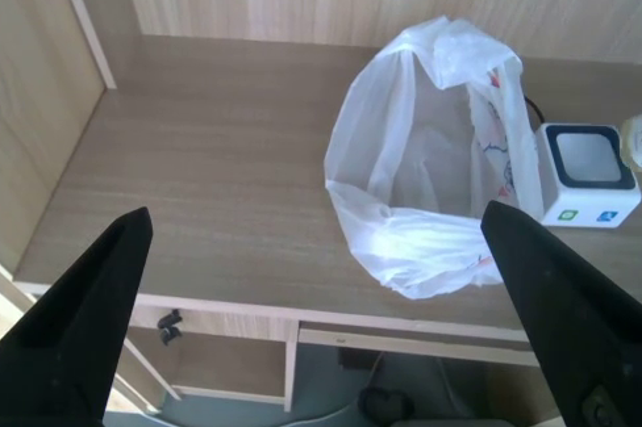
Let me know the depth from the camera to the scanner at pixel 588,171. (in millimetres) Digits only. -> 489
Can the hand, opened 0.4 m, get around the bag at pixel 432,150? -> Yes
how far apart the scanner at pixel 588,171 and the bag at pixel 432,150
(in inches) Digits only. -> 6.8
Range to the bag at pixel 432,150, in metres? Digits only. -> 0.559
